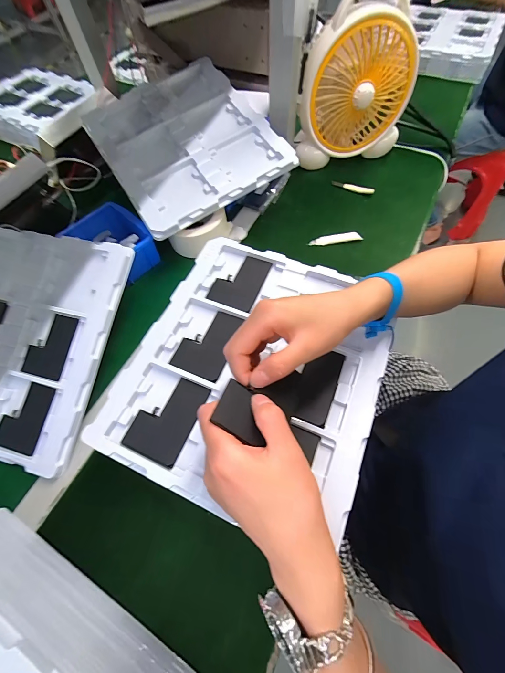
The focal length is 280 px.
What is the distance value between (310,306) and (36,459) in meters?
0.395

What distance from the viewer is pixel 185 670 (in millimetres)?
276

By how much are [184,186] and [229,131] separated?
13.8 centimetres

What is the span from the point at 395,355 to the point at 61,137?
2.549 ft

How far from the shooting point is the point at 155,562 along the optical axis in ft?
1.085

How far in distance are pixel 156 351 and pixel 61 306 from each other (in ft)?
0.564

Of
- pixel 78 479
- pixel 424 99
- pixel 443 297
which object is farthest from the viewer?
pixel 424 99

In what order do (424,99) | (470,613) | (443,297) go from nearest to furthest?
1. (470,613)
2. (443,297)
3. (424,99)

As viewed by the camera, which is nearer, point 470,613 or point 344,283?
point 470,613

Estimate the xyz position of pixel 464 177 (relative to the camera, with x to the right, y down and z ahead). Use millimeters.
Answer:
(1160, -873, 1551)

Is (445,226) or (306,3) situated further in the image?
(445,226)

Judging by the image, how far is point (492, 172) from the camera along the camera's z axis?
1.178 meters

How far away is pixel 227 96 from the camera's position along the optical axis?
0.526m

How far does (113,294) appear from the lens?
39.3 cm

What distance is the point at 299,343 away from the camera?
0.228m

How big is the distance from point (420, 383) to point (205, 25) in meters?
0.782

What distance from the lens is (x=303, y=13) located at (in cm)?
39.9

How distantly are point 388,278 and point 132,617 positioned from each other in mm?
440

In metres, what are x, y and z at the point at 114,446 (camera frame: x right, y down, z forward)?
(-0.146, 0.116, 0.301)

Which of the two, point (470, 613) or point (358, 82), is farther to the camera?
point (358, 82)

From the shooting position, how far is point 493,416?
240mm

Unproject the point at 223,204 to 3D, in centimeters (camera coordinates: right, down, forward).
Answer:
(-4.9, -21.9, 46.9)

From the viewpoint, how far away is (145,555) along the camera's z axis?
1.090ft
